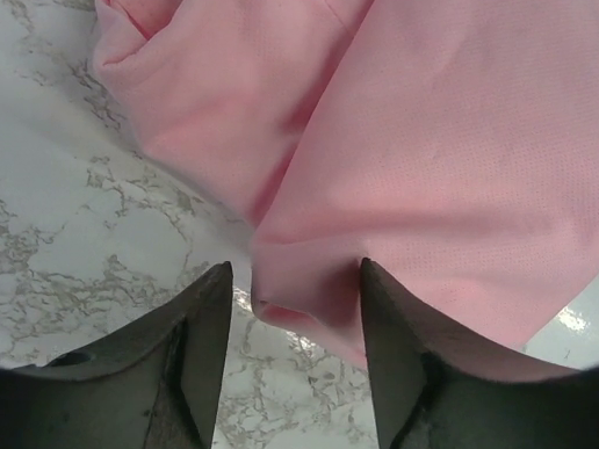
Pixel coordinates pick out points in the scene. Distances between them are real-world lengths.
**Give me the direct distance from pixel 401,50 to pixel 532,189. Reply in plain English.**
Approximately 6.8 cm.

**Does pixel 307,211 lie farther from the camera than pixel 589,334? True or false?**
false

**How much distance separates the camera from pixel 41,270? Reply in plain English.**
16.6 cm or so.

